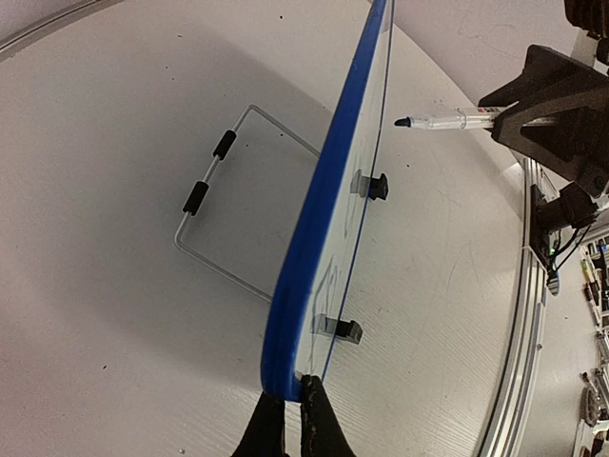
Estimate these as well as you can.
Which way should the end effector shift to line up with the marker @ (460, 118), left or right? Going by the photo, right.
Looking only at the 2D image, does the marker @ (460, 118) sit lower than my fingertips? No.
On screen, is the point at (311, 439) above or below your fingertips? The point at (311, 439) appears below the fingertips in the 2D image.
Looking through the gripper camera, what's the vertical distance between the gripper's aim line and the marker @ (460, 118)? Estimate: 7.4cm up.
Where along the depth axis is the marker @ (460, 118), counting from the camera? That's 13.3cm.
